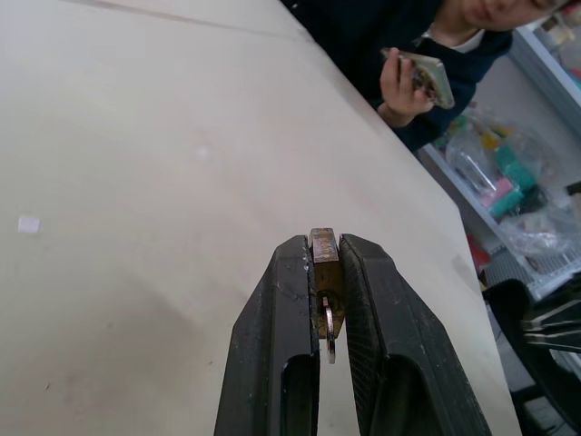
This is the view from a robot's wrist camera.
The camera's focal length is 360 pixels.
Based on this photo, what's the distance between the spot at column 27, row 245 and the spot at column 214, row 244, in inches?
Around 2.6 in
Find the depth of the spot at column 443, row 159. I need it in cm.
Around 126.7 cm
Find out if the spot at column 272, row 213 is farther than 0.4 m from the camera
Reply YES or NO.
NO
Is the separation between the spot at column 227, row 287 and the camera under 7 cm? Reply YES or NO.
NO
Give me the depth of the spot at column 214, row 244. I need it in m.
Around 0.149 m
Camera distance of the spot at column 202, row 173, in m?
Around 0.170 m
